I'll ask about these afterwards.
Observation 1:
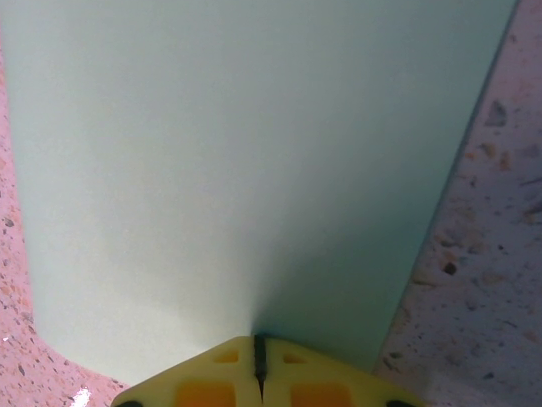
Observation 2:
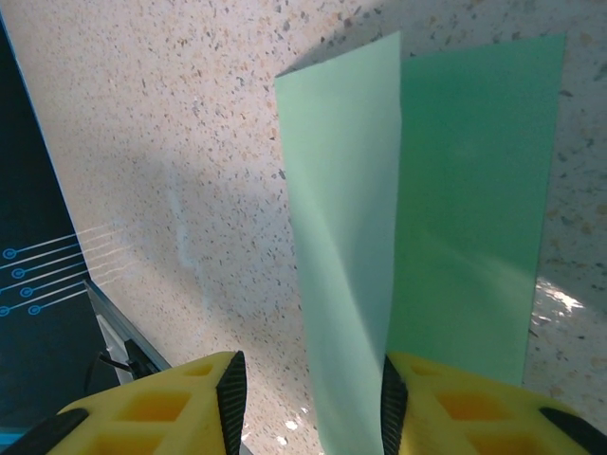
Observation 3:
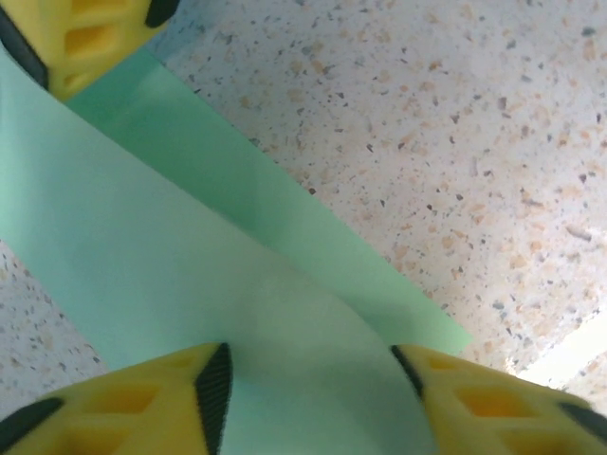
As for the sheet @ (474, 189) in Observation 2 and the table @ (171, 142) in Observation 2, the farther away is the table.
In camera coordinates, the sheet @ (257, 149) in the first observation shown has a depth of 7.4 centimeters.
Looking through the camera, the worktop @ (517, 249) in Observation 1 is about 6.1 centimeters away.
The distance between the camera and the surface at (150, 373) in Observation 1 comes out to 11.4 centimeters.
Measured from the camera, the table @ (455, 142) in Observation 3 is 10.5 centimeters away.
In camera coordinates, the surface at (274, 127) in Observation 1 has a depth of 7.1 centimeters.
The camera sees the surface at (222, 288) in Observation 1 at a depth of 8.9 centimeters.
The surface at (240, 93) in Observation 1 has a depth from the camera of 7.2 centimeters.
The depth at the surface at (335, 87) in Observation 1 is 6.5 centimeters.
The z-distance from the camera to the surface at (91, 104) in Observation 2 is 32.6 centimeters.
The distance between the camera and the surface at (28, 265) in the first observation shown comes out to 12.3 centimeters.
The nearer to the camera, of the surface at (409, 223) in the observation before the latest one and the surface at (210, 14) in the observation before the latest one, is the surface at (409, 223) in the observation before the latest one.
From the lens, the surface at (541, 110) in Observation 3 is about 9.9 centimeters away.
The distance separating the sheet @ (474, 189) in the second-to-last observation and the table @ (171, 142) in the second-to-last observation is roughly 19.1 centimeters.
